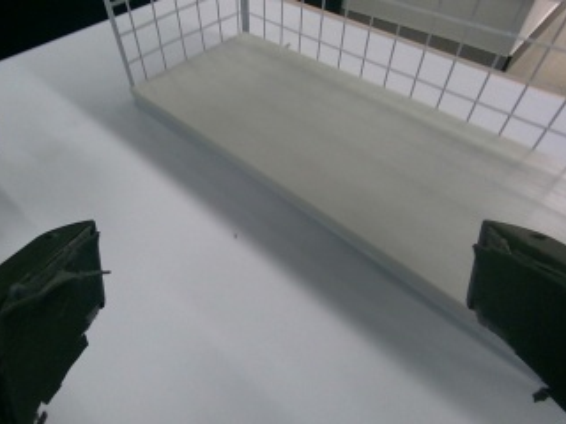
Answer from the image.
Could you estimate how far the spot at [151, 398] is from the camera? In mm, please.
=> About 195 mm
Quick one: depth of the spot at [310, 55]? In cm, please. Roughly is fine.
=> About 41 cm
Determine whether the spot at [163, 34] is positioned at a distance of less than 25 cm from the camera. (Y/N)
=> N
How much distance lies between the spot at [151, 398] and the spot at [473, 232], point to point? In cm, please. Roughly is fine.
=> About 21 cm
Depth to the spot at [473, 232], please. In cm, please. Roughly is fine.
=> About 25 cm
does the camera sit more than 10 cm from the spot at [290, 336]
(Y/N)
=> Y
